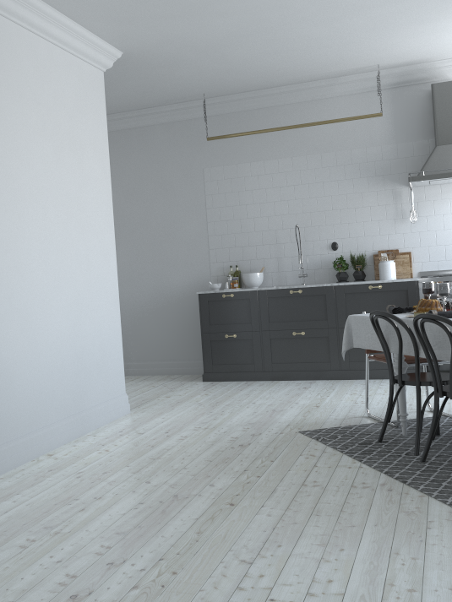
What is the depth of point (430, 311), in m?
5.262
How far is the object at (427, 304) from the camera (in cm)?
526.8
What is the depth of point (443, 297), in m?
4.853
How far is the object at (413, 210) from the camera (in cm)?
818.3
